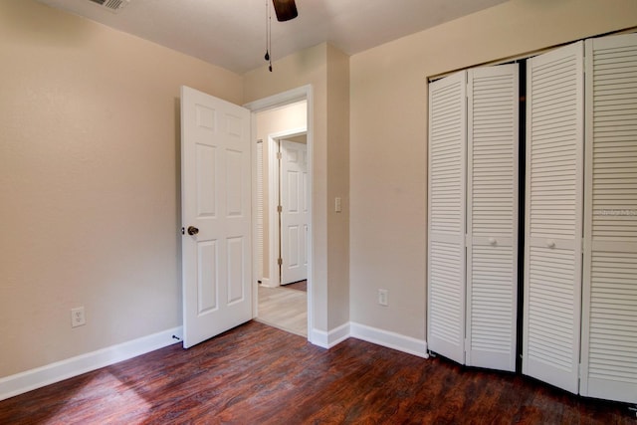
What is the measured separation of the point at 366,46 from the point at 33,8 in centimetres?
223

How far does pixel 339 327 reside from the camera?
101 inches

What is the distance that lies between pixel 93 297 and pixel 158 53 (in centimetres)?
191

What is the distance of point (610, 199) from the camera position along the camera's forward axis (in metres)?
1.65

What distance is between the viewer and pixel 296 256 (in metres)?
4.56

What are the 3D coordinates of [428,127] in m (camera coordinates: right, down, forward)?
(0.82, -0.63, 2.26)

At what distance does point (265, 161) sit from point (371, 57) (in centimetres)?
226

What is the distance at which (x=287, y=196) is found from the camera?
175 inches

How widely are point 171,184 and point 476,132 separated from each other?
7.69 ft

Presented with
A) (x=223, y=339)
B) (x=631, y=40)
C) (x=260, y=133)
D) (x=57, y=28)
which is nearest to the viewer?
(x=631, y=40)

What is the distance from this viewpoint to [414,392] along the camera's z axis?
1829 millimetres

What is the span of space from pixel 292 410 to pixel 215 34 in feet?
8.47

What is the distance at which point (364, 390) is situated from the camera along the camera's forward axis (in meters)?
1.86

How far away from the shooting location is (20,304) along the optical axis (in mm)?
1834

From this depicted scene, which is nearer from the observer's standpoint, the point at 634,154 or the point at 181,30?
the point at 634,154

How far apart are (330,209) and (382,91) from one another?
1.05 m

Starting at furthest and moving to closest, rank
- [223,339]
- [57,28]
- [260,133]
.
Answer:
[260,133] → [223,339] → [57,28]

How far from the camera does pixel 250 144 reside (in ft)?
9.69

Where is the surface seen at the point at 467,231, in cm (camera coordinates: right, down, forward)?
(101, 13, 206)

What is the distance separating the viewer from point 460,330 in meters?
2.09

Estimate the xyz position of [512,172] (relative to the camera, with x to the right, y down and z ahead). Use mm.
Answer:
(1243, -256, 1951)

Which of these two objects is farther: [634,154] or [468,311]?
[468,311]

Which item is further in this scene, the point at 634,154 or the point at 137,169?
the point at 137,169
